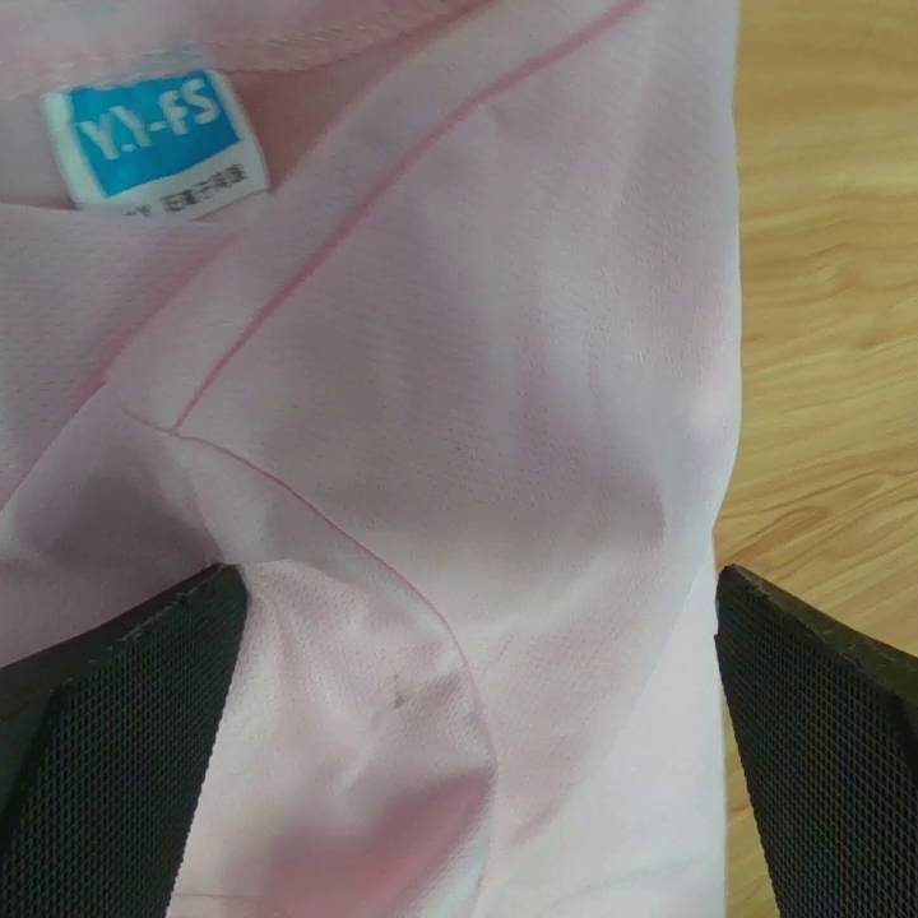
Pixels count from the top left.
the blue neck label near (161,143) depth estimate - 11.5 centimetres.
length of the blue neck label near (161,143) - 2.7 centimetres.
